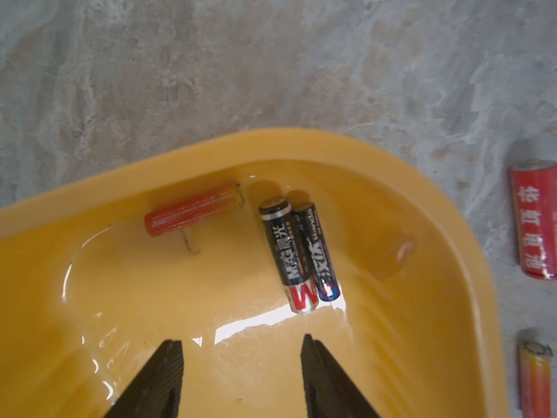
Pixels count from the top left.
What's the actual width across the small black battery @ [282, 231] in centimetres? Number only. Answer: 1.4
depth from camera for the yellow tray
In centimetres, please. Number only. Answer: 11.3
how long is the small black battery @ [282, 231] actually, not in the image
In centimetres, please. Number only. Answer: 5.1
